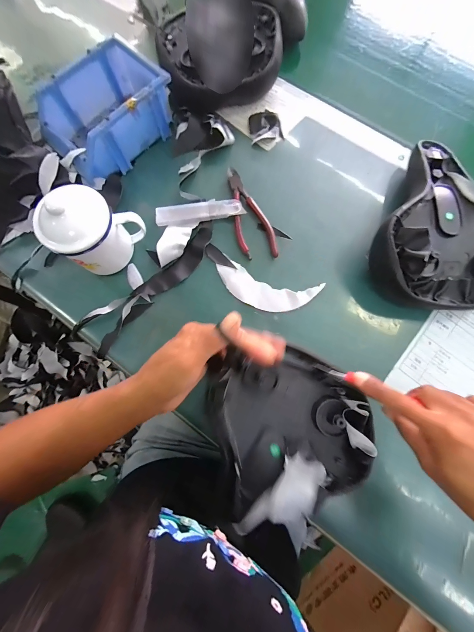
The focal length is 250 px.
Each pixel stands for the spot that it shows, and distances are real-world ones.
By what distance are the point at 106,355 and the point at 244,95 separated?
1.521 feet

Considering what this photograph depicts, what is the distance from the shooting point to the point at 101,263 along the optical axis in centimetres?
32.6

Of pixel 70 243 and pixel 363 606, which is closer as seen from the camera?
pixel 70 243

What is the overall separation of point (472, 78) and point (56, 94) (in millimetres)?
701

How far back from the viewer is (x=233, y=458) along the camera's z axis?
0.870ft

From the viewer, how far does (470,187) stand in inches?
12.95

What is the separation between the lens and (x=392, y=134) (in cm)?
46.5

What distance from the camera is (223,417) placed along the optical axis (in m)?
0.275

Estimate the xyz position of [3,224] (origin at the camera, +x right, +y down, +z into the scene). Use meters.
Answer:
(-0.345, -0.135, 0.371)

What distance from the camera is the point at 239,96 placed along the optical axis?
0.413 metres

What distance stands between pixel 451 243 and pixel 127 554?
466 mm

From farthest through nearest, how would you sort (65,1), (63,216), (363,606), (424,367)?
1. (363,606)
2. (65,1)
3. (424,367)
4. (63,216)

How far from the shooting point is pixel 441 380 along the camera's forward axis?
334mm

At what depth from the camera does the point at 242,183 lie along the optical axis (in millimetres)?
387

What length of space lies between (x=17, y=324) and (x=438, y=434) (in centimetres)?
89.3

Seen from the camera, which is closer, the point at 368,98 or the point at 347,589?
the point at 368,98

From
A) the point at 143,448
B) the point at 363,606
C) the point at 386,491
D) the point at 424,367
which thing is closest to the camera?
the point at 424,367

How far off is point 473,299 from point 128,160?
0.524 m

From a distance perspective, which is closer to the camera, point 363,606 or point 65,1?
point 65,1

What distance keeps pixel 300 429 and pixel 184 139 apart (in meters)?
0.463

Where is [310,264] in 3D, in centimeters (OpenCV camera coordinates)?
(10.6, -7.5, 36.5)

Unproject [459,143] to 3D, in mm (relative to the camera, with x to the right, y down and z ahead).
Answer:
(405, -314, 457)

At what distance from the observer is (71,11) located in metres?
0.612
